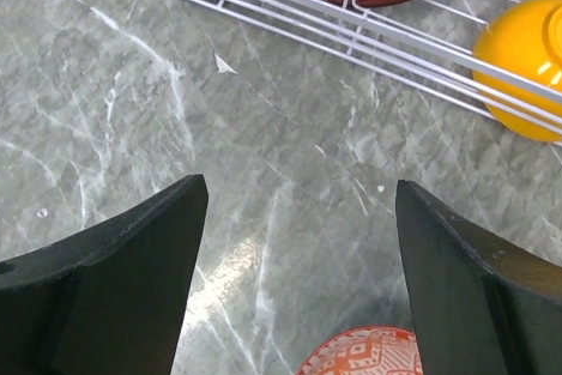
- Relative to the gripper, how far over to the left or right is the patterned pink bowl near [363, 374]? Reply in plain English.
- The arm's lateral step to align the jaws with the patterned pink bowl is 1.4 inches right.
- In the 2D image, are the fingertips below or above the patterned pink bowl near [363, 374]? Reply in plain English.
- In the 2D image, the fingertips are above the patterned pink bowl near [363, 374].
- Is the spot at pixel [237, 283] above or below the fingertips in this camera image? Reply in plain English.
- In the camera image, the spot at pixel [237, 283] is below the fingertips.
